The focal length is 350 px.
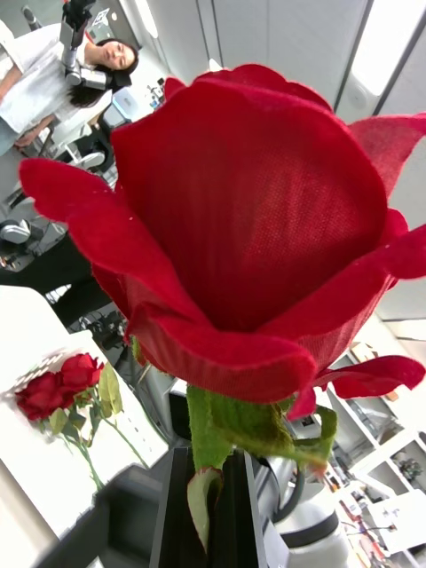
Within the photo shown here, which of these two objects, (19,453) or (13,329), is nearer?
(19,453)

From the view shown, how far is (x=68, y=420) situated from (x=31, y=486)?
116 mm

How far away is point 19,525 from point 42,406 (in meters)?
0.172

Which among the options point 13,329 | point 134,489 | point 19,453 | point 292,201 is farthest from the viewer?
point 13,329

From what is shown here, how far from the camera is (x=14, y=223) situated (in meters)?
2.166

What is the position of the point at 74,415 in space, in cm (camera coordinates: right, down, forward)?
(-24.2, 23.5, 61.7)

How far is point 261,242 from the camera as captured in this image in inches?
3.16

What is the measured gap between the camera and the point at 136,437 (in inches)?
28.85

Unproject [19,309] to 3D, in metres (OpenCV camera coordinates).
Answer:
(-0.437, 0.058, 0.789)

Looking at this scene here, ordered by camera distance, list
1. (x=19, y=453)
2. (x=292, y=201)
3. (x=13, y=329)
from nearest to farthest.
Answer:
(x=292, y=201), (x=19, y=453), (x=13, y=329)

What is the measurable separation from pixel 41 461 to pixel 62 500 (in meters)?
0.068

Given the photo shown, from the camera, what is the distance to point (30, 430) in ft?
1.884

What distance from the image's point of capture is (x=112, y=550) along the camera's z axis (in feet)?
0.618

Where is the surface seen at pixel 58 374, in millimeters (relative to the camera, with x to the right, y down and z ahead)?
(-273, 162, 618)

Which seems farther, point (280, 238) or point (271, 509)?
point (271, 509)

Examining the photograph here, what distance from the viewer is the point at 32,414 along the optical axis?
23.05 inches

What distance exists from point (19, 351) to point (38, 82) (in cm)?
172.5

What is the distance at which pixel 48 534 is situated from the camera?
48.8cm

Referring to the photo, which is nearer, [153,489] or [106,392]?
[153,489]

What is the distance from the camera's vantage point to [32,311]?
2.723 ft

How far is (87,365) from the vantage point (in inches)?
24.46

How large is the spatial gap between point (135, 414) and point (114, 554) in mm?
575

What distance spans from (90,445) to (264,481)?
1.813 feet
